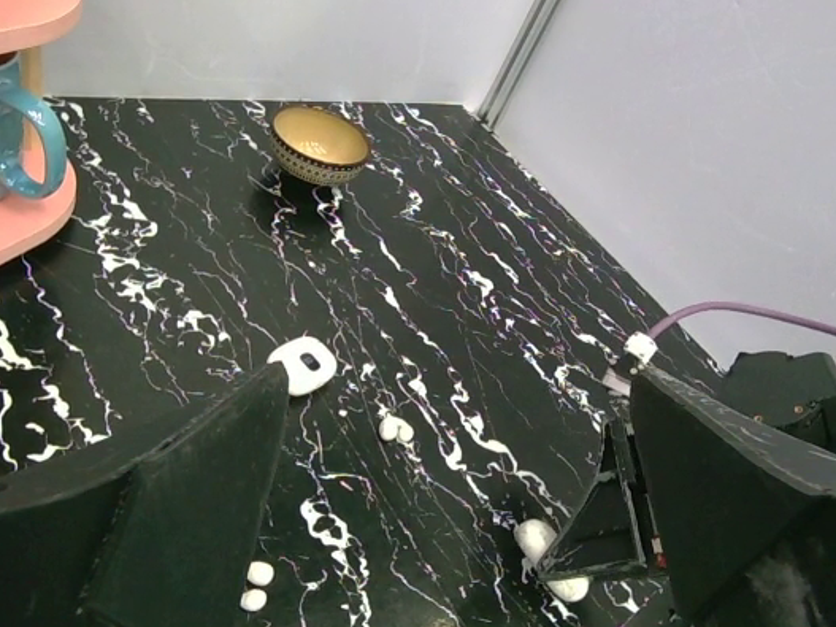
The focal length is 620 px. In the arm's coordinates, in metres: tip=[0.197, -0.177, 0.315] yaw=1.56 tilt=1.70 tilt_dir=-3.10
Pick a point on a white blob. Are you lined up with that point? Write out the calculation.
White blob: pixel (264, 573)
Going straight down, the gripper lands: below the image
Error right in the image ≈ -0.003 m
Error up in the image ≈ 0.075 m
Image right, in the arm's axes = (cos(yaw), sin(yaw)) = (cos(1.56), sin(1.56)) = (0.011, 1.000)
Image up, in the arm's axes = (-sin(yaw), cos(yaw)) = (-1.000, 0.011)
Move = error right × image right + error up × image up = -0.003 × (0.011, 1.000) + 0.075 × (-1.000, 0.011) = (-0.075, -0.002) m
Target = tip + move = (0.197, -0.177) + (-0.075, -0.002) = (0.122, -0.179) m
Length of the move = √((-0.075)² + (-0.002)²) = 0.075 m
Lined up (within 0.02 m)? 0.075 ≥ 0.02, so no
